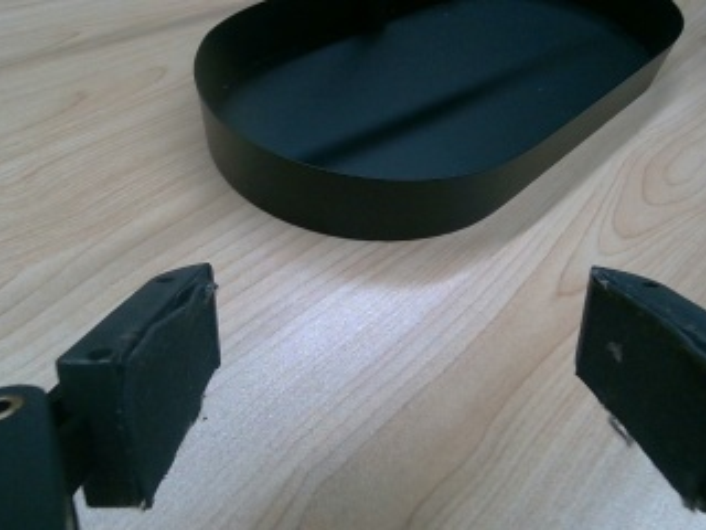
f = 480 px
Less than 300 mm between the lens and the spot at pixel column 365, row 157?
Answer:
Yes.
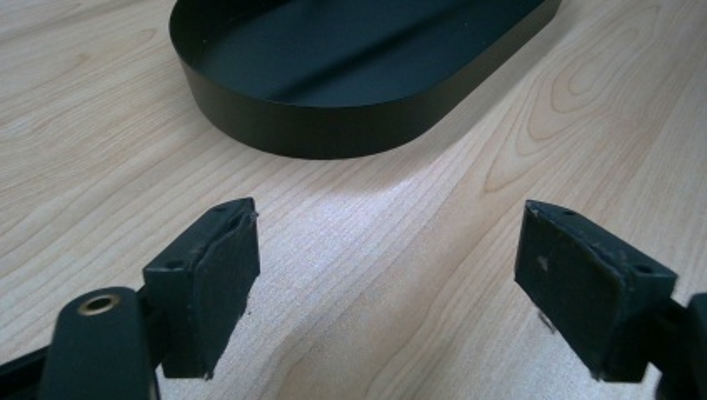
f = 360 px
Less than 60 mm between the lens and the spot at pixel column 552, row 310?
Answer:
No.
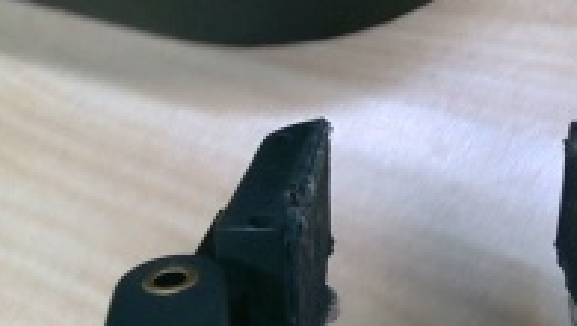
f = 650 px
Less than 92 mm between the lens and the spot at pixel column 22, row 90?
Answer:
No.
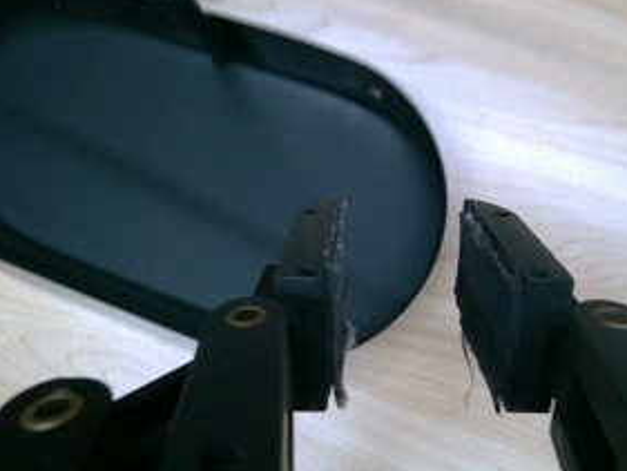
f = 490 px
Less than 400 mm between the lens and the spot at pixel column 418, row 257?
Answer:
Yes.
